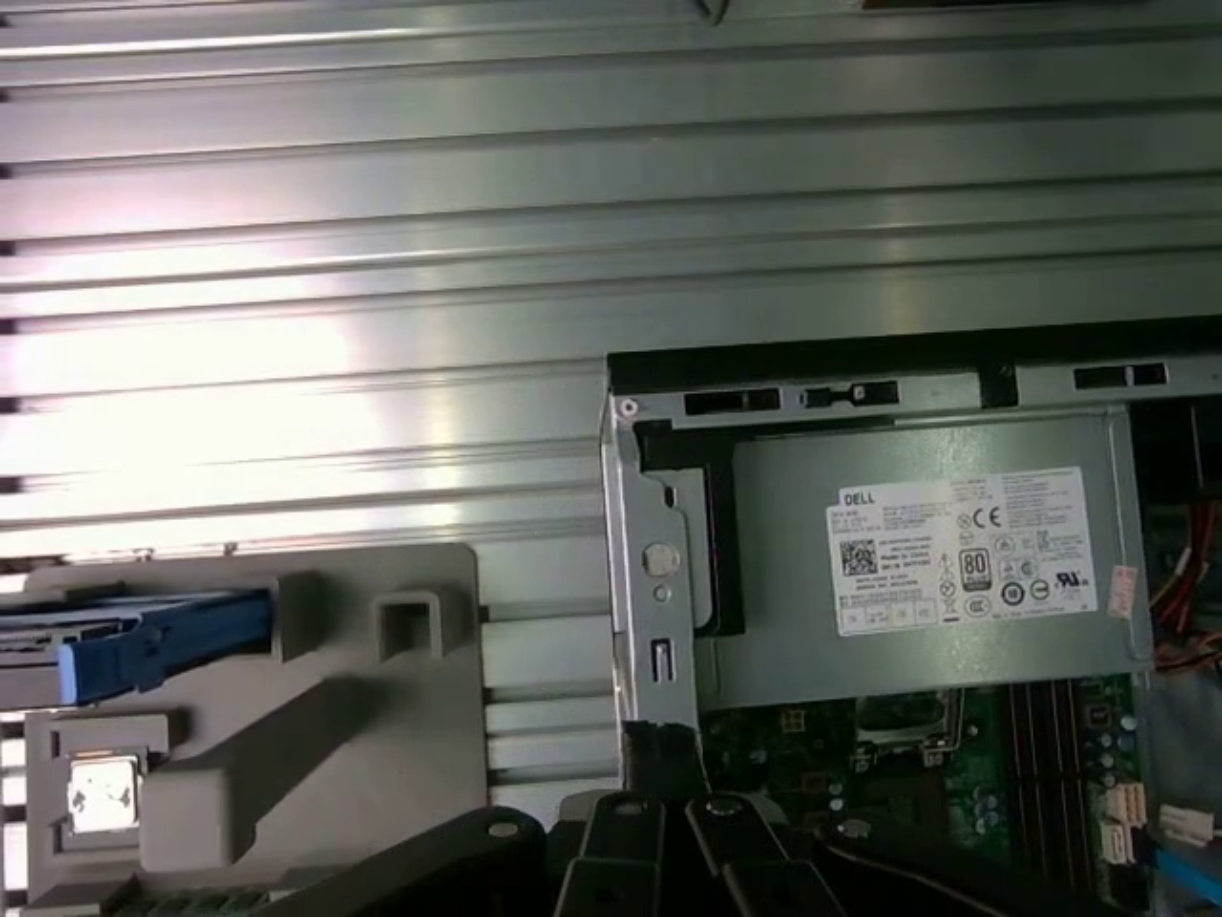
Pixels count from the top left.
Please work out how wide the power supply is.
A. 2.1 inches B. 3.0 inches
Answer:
B
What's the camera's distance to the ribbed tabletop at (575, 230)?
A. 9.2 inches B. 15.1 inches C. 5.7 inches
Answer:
B
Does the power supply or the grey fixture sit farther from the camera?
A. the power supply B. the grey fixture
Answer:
B
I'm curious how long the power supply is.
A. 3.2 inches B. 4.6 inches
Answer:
B
